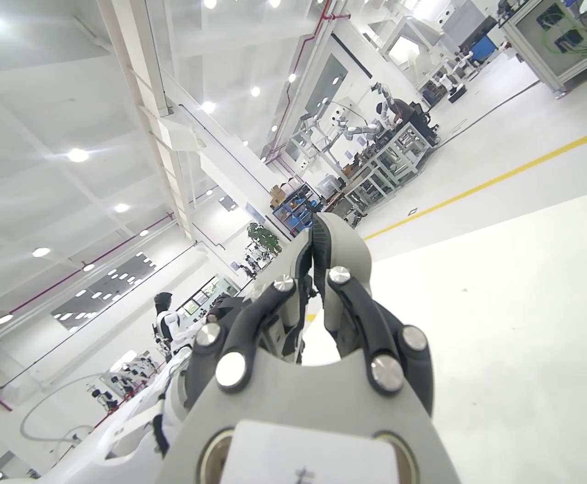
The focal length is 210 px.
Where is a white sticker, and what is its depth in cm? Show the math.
Pixel: (266, 453)
Endpoints: (229, 452), (394, 452)
Span in pixels = 394 - 229 = 165 px
Actual span ~ 3.7 cm
Distance from the camera = focal length * actual span / span in pixels = 210 * 3.7 / 165 = 4.7 cm
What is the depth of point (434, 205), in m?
2.308
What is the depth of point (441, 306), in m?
0.383
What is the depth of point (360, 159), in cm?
442.3
